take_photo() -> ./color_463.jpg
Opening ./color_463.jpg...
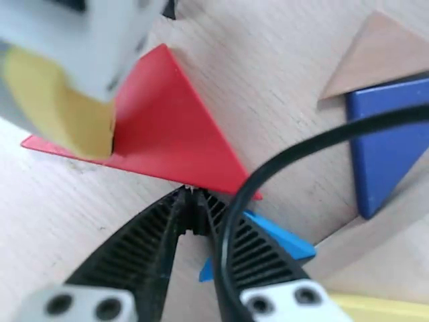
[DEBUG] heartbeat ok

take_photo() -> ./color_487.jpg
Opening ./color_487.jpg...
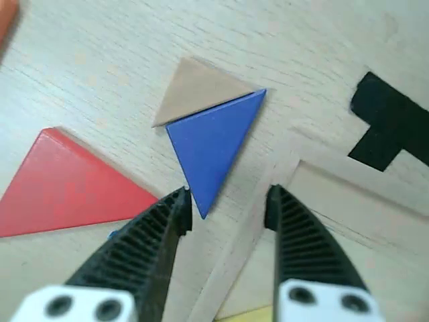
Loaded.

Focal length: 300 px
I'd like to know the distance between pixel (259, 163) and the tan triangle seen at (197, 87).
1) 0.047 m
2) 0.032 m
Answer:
1
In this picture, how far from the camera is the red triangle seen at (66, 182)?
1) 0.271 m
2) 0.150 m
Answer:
2
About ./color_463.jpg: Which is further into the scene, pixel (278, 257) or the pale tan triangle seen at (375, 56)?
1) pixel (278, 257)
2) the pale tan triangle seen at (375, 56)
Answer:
2
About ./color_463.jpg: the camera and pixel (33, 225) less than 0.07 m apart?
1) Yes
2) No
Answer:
2
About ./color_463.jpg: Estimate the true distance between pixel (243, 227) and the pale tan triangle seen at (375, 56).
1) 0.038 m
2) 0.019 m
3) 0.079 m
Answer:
3
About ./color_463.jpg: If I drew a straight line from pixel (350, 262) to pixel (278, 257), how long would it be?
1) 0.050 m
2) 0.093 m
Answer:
1
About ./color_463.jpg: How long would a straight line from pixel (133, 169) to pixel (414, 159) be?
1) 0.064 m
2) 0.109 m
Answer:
2
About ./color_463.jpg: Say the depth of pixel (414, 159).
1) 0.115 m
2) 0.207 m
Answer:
1
